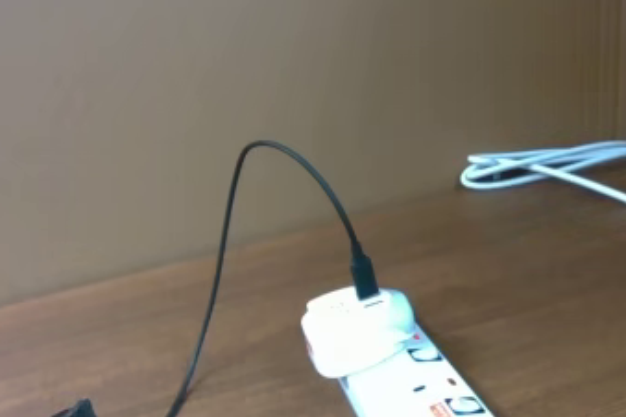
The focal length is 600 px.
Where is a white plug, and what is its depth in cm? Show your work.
Position in the image: (359, 331)
Endpoints: (308, 344), (411, 309)
Size in pixels = sqrt((411 - 308)^2 + (344 - 309)^2) = 109 px
True size ≈ 6.8 cm
Distance from the camera = focal length * true size / size in pixels = 600 * 6.8 / 109 = 37.4 cm
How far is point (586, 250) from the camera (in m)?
0.520
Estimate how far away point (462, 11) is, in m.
0.617
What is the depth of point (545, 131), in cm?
70.0
